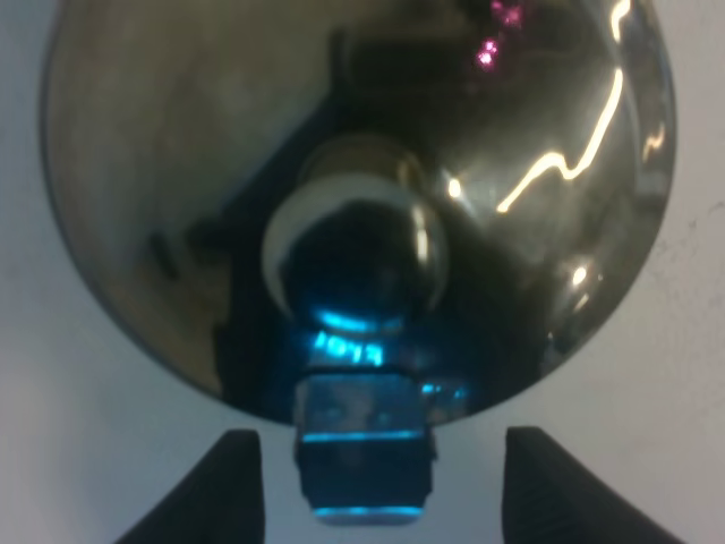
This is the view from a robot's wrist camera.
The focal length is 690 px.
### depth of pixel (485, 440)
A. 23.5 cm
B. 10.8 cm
A. 23.5 cm

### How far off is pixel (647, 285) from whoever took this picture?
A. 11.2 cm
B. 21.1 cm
B. 21.1 cm

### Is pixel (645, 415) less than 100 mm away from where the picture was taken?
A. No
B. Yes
A. No

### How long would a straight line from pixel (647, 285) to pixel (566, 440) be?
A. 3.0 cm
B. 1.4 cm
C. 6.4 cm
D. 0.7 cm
C. 6.4 cm

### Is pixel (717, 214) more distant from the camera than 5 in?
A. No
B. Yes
B. Yes

